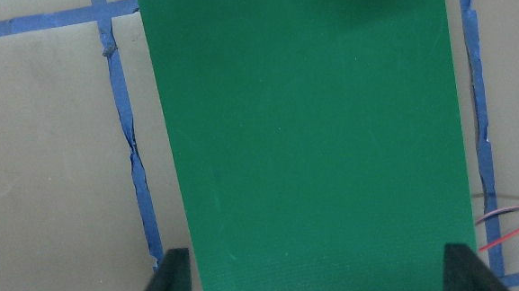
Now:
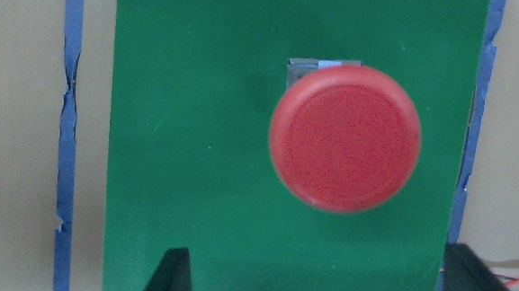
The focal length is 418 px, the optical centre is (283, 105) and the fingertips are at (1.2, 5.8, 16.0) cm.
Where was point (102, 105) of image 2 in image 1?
[164, 155]
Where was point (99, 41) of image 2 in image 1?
[146, 105]
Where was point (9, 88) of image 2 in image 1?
[85, 163]
